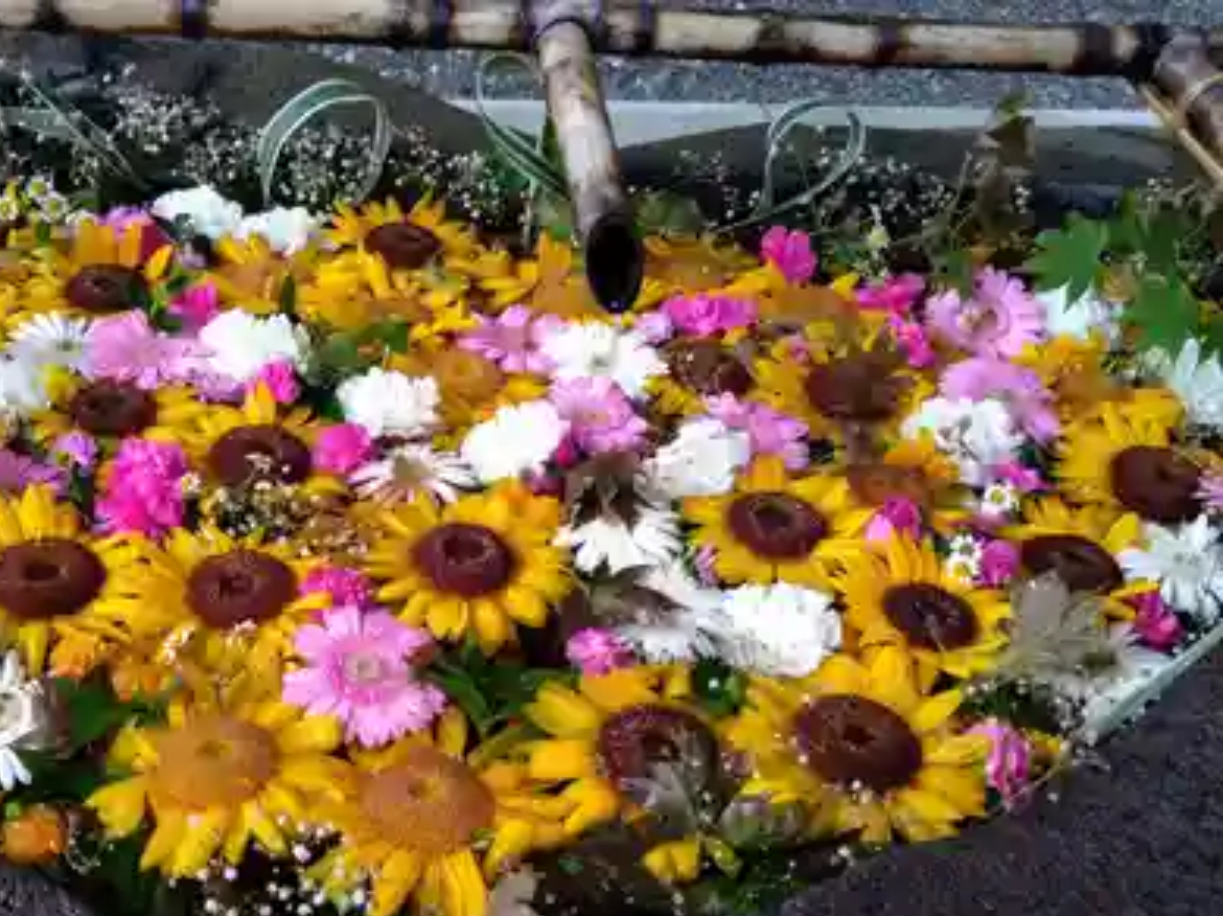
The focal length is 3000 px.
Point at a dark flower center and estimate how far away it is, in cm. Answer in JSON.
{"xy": [45, 578], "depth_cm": 150.0}
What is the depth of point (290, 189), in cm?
190.8
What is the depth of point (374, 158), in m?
1.865
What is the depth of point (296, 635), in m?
1.475
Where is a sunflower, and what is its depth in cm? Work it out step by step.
Location: (221, 776)
Endpoints: (101, 823), (340, 732)
Apparent span = sqrt((340 - 101)^2 + (823 - 732)^2) = 256 px
Real span ≈ 11.9 cm
Distance from the camera = focal length * real span / apparent span = 3000 * 11.9 / 256 = 139.5 cm
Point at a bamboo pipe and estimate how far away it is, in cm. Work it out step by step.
Location: (591, 161)
Endpoints: (556, 14), (625, 308)
Apparent span = sqrt((625 - 556)^2 + (308 - 14)^2) = 302 px
Real span ≈ 15.6 cm
Distance from the camera = focal length * real span / apparent span = 3000 * 15.6 / 302 = 155.0 cm
